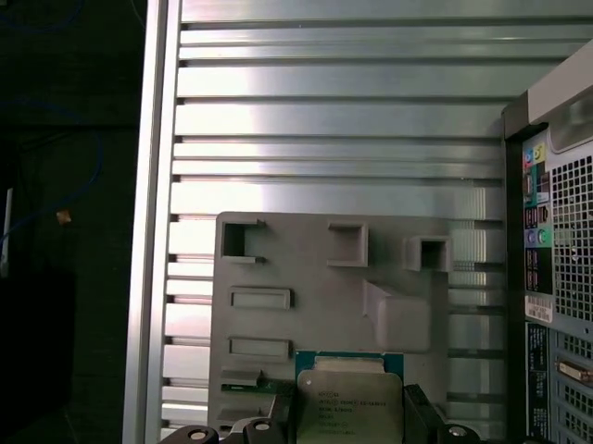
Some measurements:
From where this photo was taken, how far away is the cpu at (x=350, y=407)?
Approximately 13.2 cm.
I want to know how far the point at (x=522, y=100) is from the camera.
Approximately 29.7 cm.
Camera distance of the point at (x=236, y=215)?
Approximately 32.1 cm.
